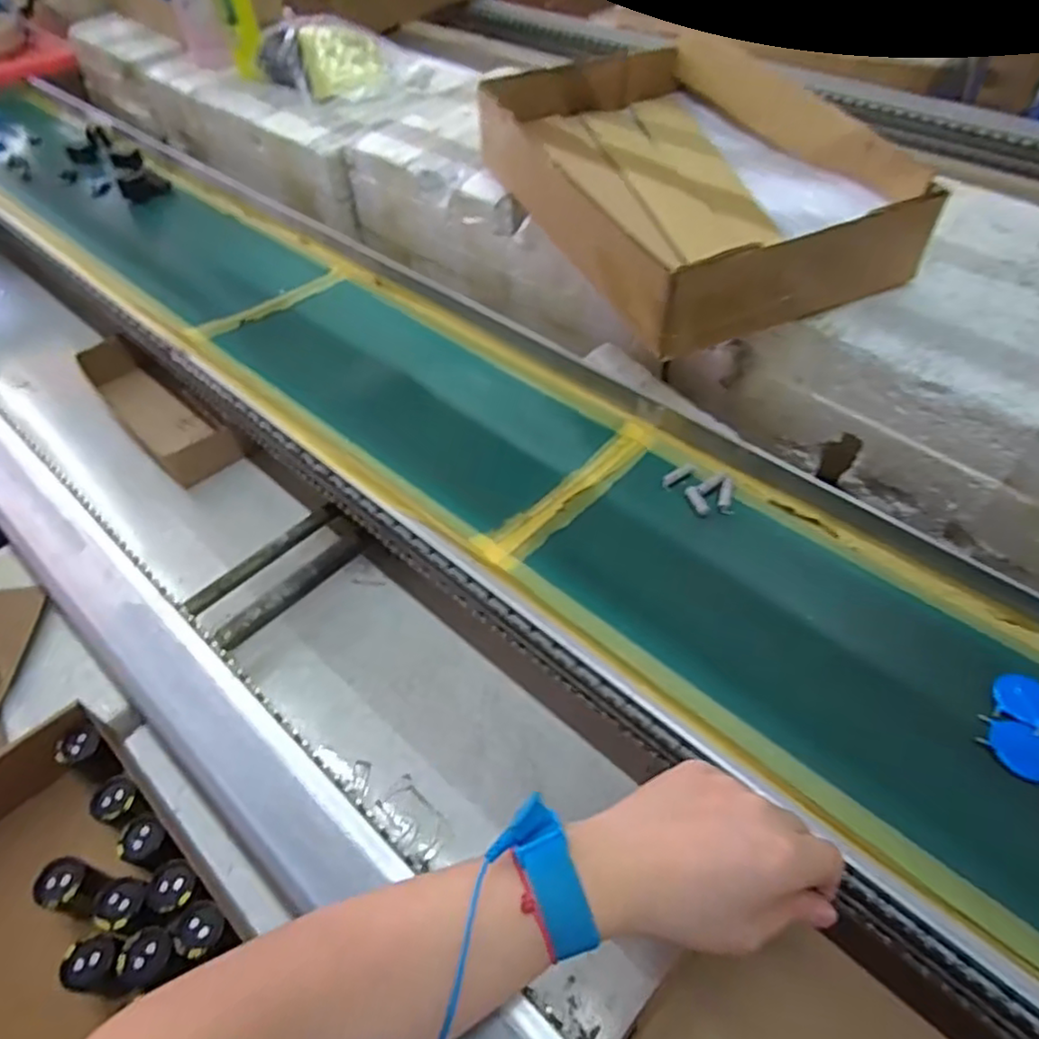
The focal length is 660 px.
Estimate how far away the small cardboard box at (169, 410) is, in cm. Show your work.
Edge pixels: (94, 345), (220, 471)
Real span ≈ 18.8 cm
Span in pixels = √((220 − 94)² + (471 − 345)²) = 178 px
Depth = focal length × real span / span in pixels = 660 × 18.8 / 178 = 69.7 cm
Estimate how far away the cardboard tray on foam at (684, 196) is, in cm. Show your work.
Edge pixels: (507, 190), (946, 190)
Real span ≈ 39.0 cm
Span in pixels = 946 − 507 = 439 px
Depth = focal length × real span / span in pixels = 660 × 39.0 / 439 = 58.6 cm
